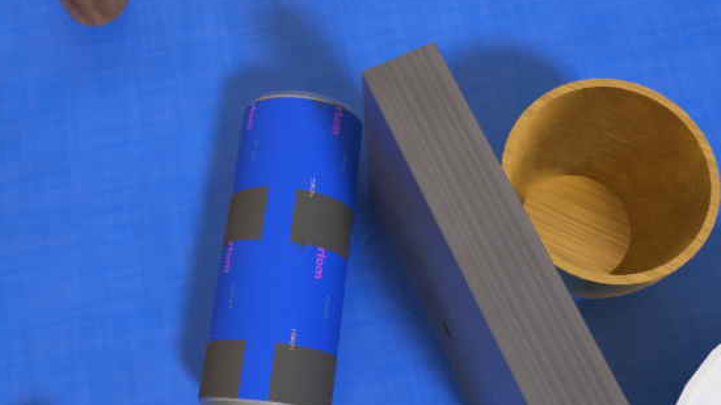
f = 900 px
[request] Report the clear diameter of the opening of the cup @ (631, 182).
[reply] 77 millimeters.
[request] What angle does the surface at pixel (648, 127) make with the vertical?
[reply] 5 degrees.
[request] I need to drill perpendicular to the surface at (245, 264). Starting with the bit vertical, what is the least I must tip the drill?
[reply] 27 degrees.
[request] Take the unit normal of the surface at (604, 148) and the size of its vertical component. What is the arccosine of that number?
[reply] 75 degrees.
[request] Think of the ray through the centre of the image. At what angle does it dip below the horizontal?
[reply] 72 degrees.
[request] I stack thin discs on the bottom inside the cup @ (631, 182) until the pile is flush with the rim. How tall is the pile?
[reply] 69 millimeters.
